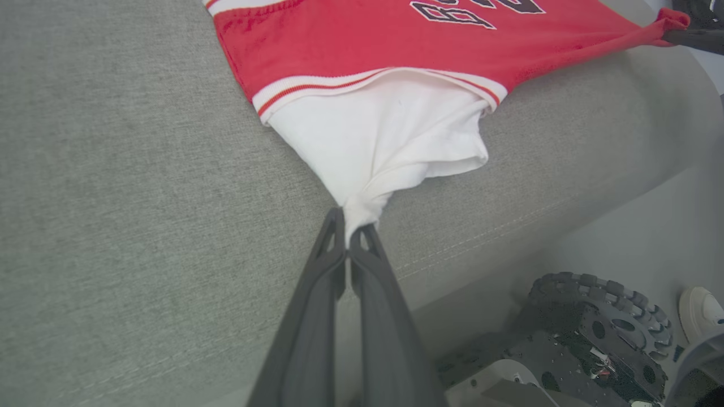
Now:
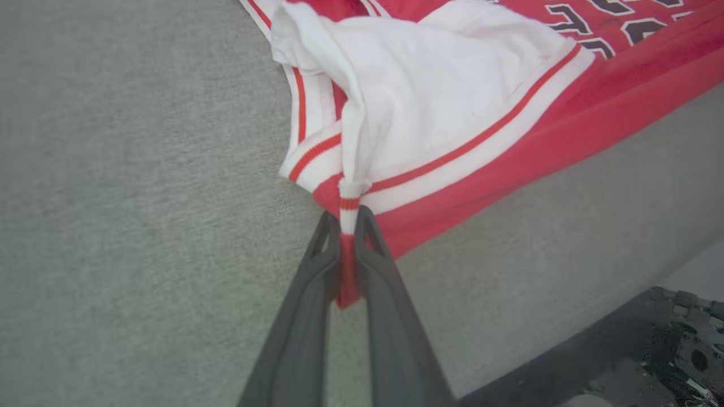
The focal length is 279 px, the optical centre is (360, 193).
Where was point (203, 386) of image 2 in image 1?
[167, 259]
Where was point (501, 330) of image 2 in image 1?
[418, 239]
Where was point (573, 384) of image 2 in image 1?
[496, 352]
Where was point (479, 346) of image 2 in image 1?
[401, 249]
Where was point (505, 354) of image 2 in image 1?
[421, 258]
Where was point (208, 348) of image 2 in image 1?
[174, 228]
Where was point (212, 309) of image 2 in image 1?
[181, 198]
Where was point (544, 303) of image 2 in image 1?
[452, 223]
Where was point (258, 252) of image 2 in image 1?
[225, 158]
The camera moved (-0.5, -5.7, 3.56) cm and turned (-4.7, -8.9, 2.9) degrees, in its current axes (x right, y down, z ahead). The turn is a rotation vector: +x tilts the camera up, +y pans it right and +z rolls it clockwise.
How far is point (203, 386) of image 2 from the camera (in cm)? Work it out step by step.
Same point in image 1: (167, 259)
Lens distortion: too large to triangulate
Estimated depth ≈ 11.4 cm
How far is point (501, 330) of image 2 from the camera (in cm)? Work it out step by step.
Same point in image 1: (418, 239)
Lens distortion: small
With the camera's turn undone = (418, 239) rotated by (4.7, 8.9, -2.9) degrees = (466, 213)
Disparity in y = 213 - 330 = -117 px
Pixels from centre = 213 - 193 = 20 px
Depth = (focal length × move down - pixels from centre × move ahead) / disparity = (279 × (-5.7) - 20 × 3.56) / (-117) = (-1590.3 - 71.2) / (-117) = -1661.5 / (-117) = 14.2 cm
